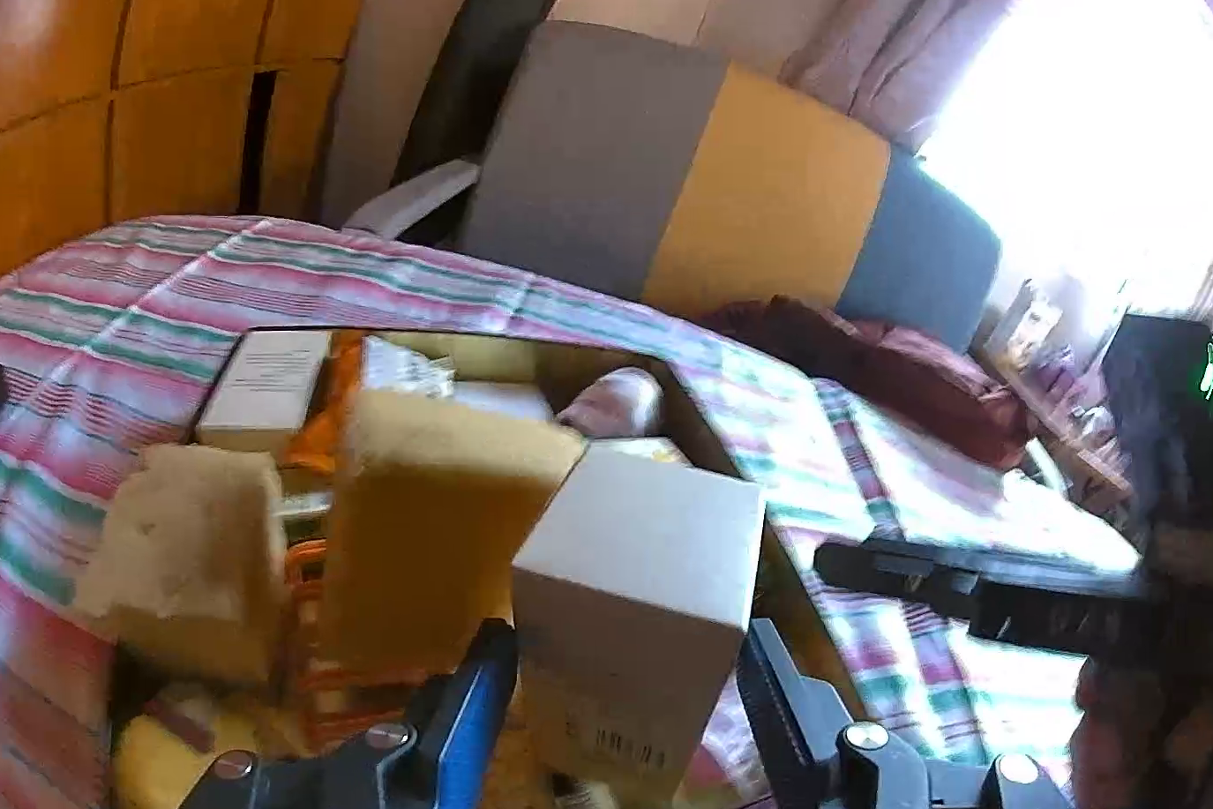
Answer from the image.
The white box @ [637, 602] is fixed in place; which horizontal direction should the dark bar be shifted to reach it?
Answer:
left
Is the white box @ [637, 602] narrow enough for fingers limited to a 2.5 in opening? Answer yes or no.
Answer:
yes
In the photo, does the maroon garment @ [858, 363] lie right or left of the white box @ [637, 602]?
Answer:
right
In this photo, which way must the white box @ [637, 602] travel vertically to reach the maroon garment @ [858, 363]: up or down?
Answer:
up
